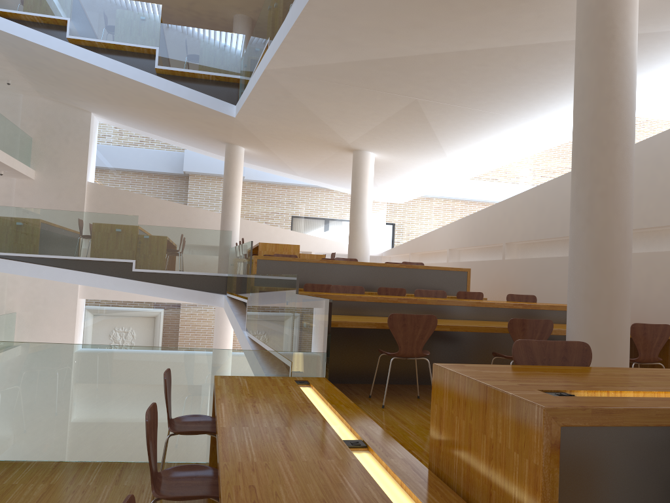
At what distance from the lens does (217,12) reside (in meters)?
13.2

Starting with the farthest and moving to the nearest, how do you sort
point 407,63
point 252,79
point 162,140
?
point 162,140 > point 252,79 > point 407,63

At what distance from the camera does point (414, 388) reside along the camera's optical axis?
5091 millimetres

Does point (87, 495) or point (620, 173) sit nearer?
point (87, 495)

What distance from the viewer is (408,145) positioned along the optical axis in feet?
33.5

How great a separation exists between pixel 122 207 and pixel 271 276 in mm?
9238

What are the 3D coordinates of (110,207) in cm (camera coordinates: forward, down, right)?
(1417, -108, -547)

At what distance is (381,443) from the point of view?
245 centimetres

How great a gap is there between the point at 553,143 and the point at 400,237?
6.63 meters

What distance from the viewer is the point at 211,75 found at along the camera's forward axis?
10.4 m

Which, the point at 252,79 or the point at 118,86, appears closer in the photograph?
the point at 252,79

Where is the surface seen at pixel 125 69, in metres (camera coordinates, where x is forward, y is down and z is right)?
(10.10, -3.17, -3.64)

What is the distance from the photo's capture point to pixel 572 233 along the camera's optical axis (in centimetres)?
430

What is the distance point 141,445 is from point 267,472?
7.28 ft

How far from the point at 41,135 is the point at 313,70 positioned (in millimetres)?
9424

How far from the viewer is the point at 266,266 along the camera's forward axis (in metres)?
7.93

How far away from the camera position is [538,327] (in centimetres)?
452

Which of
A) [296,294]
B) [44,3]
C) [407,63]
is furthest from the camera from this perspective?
[44,3]

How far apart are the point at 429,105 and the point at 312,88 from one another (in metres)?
1.61

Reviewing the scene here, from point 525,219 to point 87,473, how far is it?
686 centimetres

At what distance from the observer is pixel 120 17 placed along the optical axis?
1011cm

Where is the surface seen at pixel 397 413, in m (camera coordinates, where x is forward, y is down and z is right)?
(4.08, 1.14, 0.44)

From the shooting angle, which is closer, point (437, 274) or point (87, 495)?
point (87, 495)
